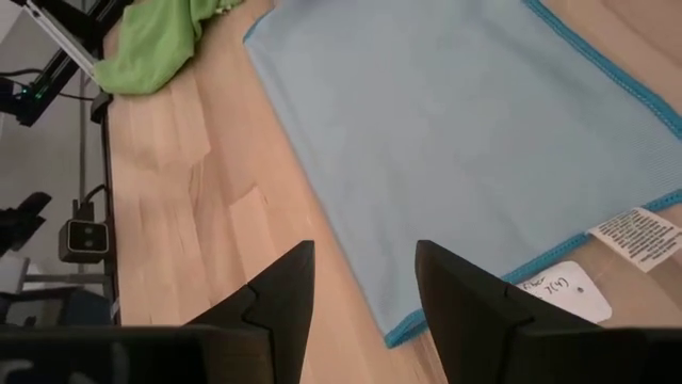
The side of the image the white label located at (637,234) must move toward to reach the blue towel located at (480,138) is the left.
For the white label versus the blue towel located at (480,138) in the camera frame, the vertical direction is down.
